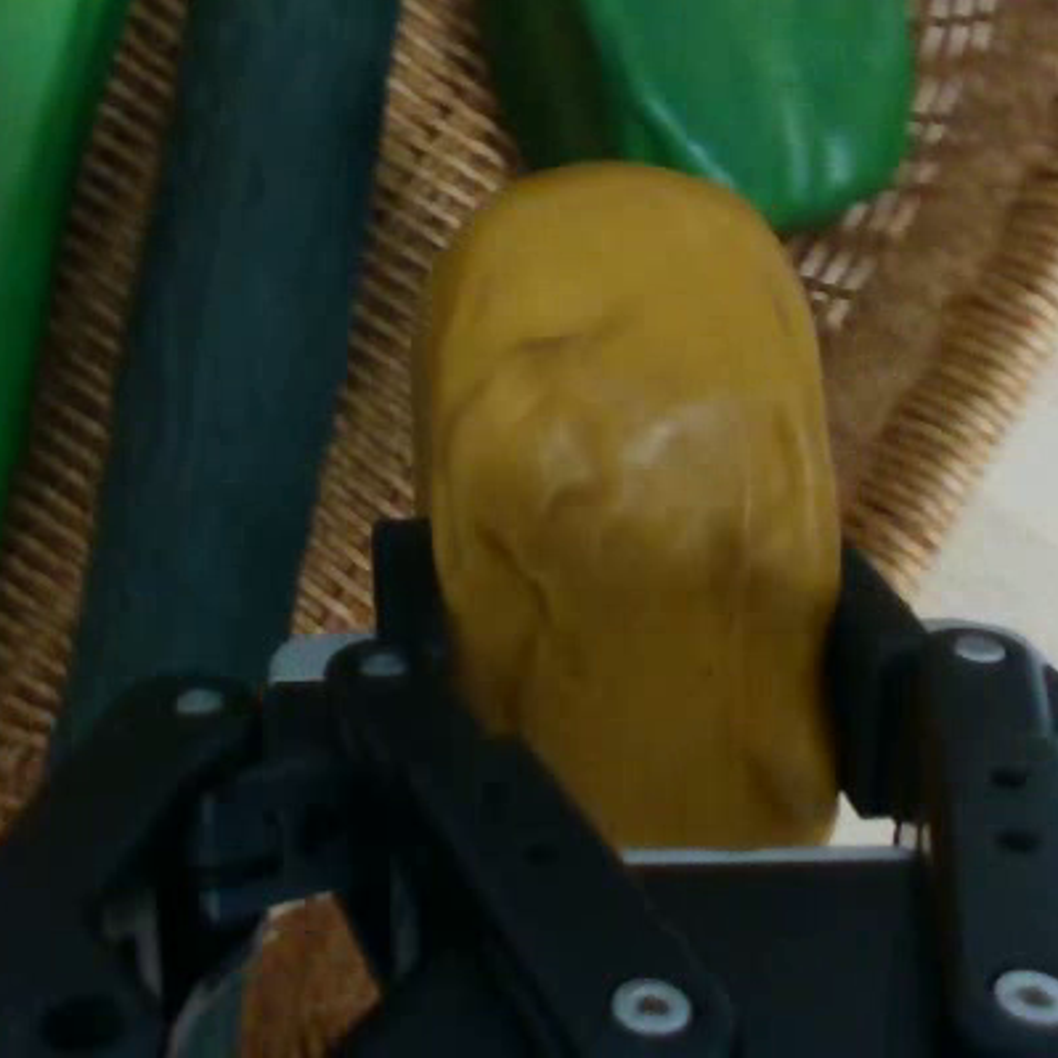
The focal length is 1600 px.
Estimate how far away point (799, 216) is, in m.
0.275
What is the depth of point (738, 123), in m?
0.271
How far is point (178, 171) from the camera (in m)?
0.274
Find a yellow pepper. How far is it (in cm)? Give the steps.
Position in the image: (627, 486)
Opposite edges: (434, 524), (833, 493)
Size in the image = √((833 − 434)² + (524 − 493)²) = 400 px
Real size ≈ 4.2 cm
Depth = focal length × real size ÷ size in the image = 1600 × 4.2 ÷ 400 = 16.8 cm
